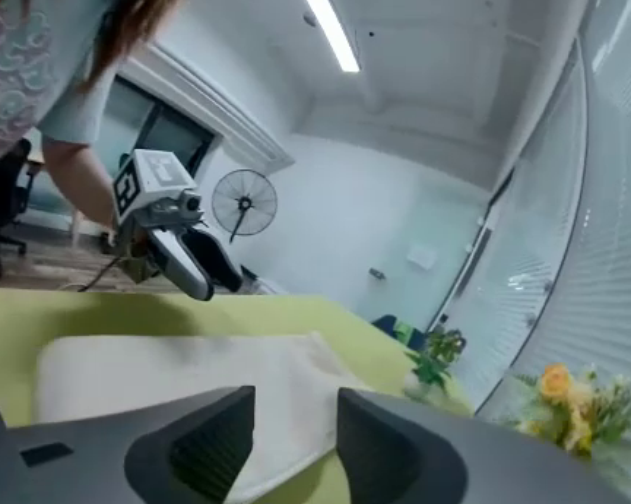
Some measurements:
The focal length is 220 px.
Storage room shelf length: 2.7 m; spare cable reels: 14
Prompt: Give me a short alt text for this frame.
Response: Gripper view of a white cloth on a green table

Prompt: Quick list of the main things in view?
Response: White cloth, green table, grippers, person's arm, fan, flowers, blinds, ceiling light

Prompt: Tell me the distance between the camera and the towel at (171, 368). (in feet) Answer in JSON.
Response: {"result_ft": 0.5}

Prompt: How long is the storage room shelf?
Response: The storage room shelf is 2.7 m long.

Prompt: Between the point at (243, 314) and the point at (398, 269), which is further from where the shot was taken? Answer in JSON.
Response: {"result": "point at (398, 269)"}

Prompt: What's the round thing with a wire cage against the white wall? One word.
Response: Fan

